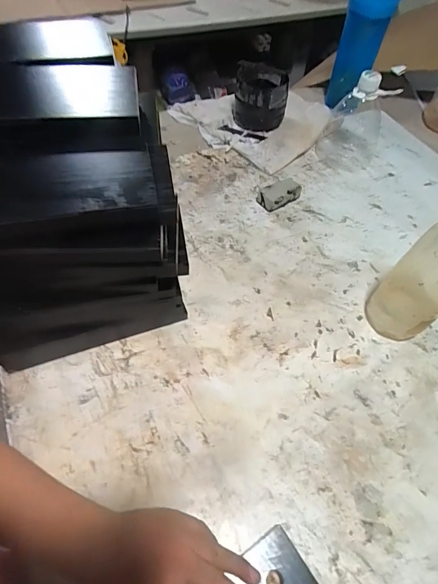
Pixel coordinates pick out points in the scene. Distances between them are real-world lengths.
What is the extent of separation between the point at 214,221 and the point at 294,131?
0.289 m

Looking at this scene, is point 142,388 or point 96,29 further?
point 96,29

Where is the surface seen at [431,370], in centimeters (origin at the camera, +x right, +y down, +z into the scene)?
(26.5, 9.8, 44.7)

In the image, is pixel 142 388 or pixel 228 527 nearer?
pixel 228 527

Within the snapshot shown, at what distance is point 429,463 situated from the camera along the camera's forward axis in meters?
0.383

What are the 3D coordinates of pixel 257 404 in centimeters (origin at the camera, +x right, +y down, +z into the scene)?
(4.4, 12.8, 40.8)

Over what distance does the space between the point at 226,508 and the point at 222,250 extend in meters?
0.334

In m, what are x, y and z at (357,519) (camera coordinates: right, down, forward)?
(0.135, 0.223, 0.350)

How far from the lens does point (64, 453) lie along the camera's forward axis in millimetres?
365

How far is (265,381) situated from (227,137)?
0.481 m

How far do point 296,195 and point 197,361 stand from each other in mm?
337

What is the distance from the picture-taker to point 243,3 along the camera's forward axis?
1.153 m

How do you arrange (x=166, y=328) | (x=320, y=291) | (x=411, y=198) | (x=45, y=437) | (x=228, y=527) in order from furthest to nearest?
(x=411, y=198) → (x=320, y=291) → (x=166, y=328) → (x=45, y=437) → (x=228, y=527)

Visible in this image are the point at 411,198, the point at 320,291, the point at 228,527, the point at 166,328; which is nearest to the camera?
the point at 228,527

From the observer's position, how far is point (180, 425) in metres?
0.390

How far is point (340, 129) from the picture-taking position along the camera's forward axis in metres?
0.730

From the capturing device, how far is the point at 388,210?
61.0cm

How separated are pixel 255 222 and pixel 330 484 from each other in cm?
37.7

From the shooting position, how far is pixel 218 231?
0.559m

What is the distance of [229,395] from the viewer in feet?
1.354

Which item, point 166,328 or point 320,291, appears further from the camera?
point 320,291

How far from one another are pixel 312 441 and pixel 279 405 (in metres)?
0.051

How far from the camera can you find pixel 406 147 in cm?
70.9
